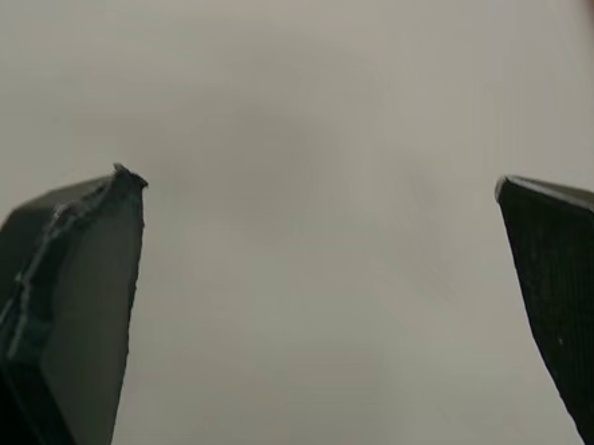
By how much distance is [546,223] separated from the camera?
0.08 meters

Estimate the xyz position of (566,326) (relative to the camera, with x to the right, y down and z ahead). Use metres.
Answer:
(0.039, 0.015, 0.076)

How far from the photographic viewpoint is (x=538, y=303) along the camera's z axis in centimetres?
8.5

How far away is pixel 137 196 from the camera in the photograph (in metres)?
0.09

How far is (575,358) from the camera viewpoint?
74 mm

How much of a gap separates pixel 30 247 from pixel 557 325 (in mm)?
74

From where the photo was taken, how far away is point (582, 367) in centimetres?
7.2

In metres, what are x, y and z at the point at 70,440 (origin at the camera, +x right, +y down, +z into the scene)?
(-0.027, 0.026, 0.061)

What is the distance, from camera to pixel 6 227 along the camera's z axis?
6.6 centimetres

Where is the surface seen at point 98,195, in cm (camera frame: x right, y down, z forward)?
(-3.0, -0.4, 7.8)

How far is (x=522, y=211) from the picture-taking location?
0.298 ft

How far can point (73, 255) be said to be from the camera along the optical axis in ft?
0.21

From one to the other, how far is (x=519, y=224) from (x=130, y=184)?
68 millimetres

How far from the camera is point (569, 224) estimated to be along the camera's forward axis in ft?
0.25
